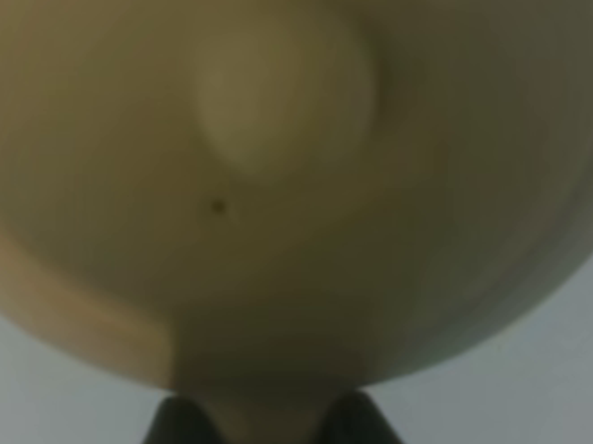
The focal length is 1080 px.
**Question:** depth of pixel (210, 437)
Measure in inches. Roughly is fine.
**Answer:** 4 in

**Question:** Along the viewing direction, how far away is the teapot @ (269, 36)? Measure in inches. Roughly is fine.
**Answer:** 3 in

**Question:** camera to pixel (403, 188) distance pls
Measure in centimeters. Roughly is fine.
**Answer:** 10 cm

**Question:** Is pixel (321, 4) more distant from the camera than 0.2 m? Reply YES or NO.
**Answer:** NO

